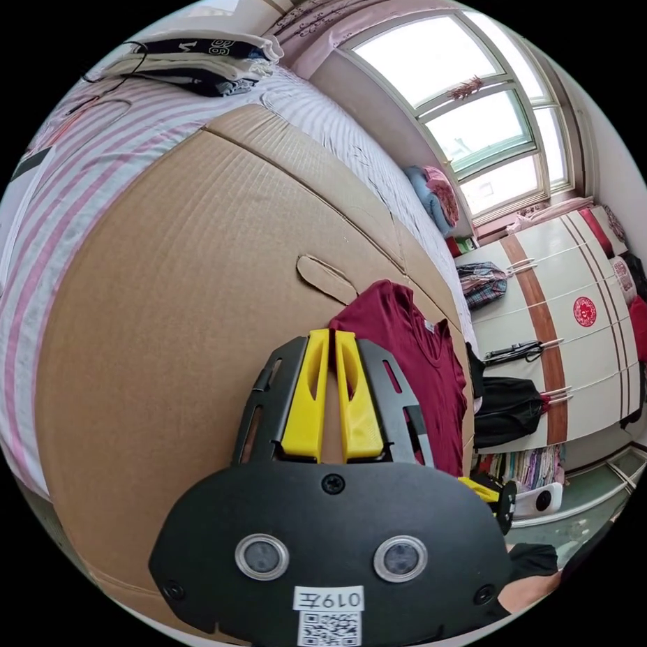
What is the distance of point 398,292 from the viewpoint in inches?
16.10

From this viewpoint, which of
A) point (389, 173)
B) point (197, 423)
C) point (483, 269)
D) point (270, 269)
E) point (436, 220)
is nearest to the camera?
point (197, 423)

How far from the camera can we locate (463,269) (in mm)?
2286

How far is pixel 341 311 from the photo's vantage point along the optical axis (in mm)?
271

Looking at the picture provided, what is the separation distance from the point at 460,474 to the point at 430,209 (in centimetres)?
218.0

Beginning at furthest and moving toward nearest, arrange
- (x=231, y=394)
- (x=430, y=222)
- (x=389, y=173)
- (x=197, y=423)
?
(x=430, y=222)
(x=389, y=173)
(x=231, y=394)
(x=197, y=423)

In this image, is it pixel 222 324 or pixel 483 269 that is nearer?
pixel 222 324

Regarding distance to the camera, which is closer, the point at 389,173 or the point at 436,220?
the point at 389,173

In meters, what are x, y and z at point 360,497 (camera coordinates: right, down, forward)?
(0.010, 0.048, 0.041)

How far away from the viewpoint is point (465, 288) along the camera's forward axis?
7.088 feet

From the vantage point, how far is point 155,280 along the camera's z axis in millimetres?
125

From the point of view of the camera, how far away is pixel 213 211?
0.580 ft

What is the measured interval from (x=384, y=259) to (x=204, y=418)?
46.0 centimetres

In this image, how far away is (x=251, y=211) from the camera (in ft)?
0.701

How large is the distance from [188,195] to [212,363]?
0.598 feet

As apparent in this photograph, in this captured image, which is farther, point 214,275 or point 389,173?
point 389,173

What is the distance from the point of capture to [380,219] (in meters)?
0.520

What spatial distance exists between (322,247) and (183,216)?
196 millimetres

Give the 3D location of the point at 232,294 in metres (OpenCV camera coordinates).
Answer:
(-0.085, -0.027, 0.172)

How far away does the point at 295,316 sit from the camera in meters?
0.217

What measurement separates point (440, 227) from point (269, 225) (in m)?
2.333

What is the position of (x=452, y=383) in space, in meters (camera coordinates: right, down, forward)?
(0.453, 0.206, 0.583)

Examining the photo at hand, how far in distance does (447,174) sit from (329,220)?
277.1 cm
